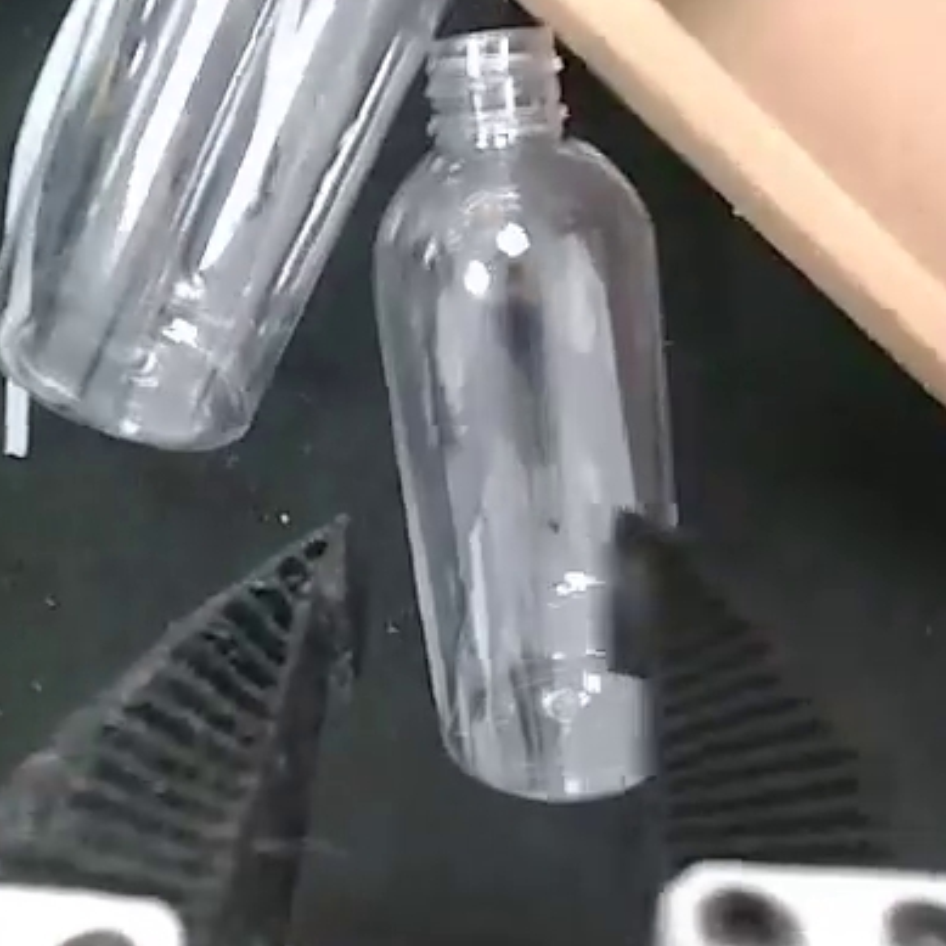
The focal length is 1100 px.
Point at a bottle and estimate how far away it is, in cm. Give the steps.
Position in the image: (514, 244)
Edge pixels: (493, 32), (562, 799)
Span in the image = sqrt((562 - 493)^2 + (799 - 32)^2) = 770 px
Actual span: about 11.4 cm
Depth = focal length * actual span / span in the image = 1100 * 11.4 / 770 = 16.3 cm
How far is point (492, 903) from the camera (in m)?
0.230
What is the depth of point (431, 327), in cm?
15.7
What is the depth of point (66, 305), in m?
0.172
